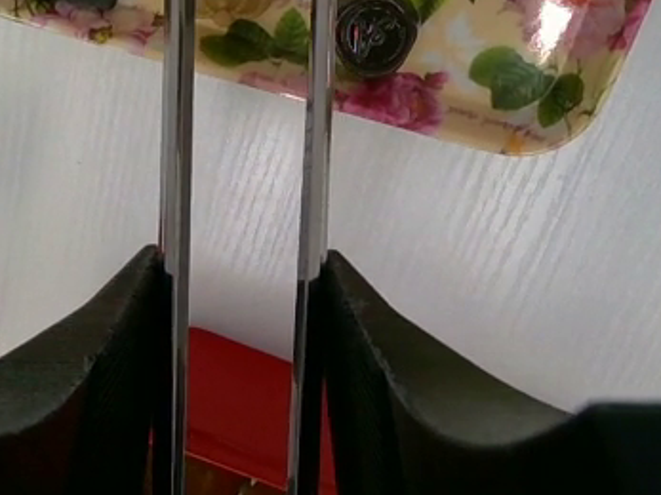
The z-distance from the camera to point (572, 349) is 27.2 centimetres.
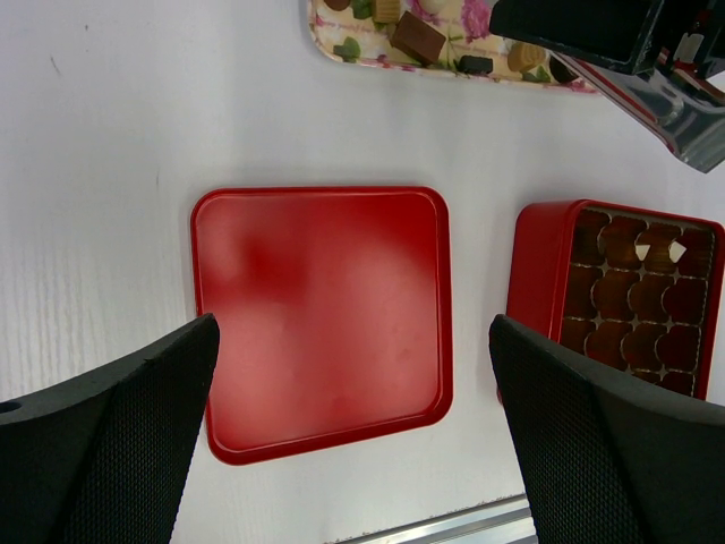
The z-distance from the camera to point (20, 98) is 24.8 centimetres.
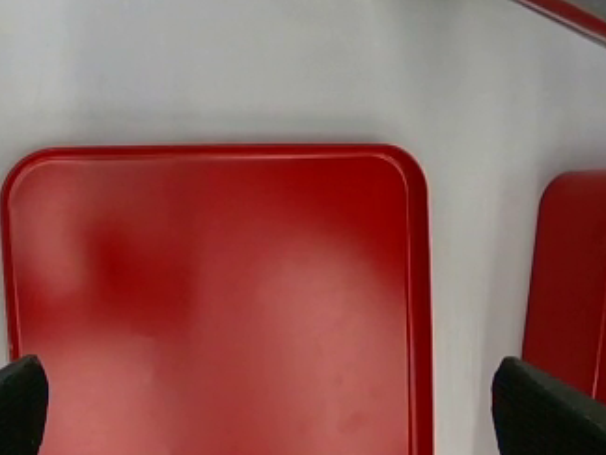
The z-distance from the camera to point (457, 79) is 35.9 centimetres.
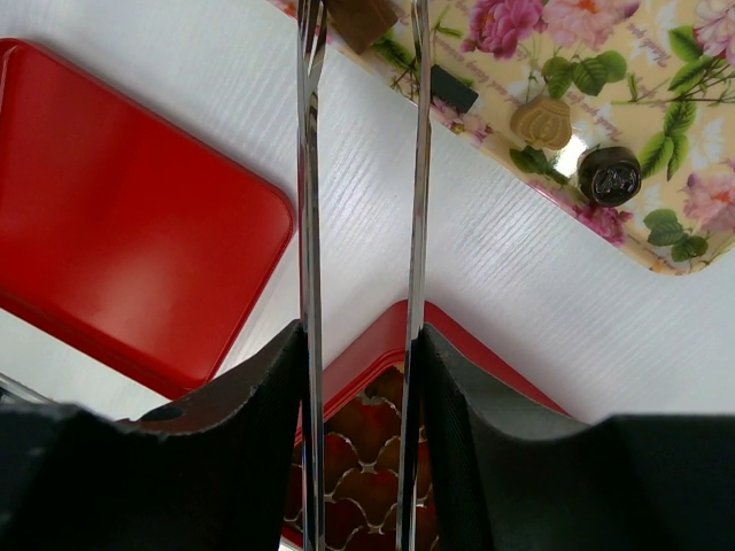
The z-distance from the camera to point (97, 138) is 25.7 centimetres.
